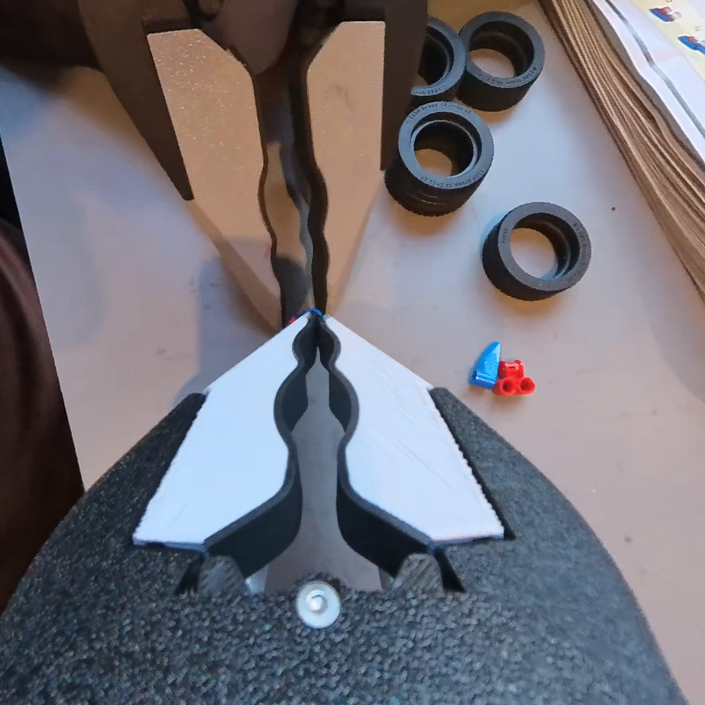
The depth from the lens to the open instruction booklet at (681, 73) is 186 millimetres.
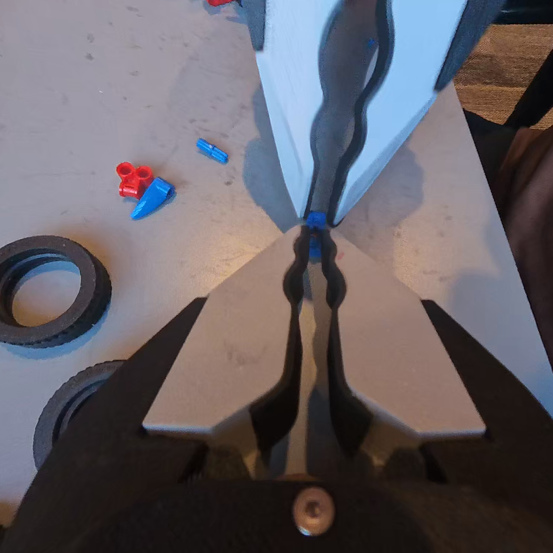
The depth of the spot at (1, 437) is 140 millimetres.
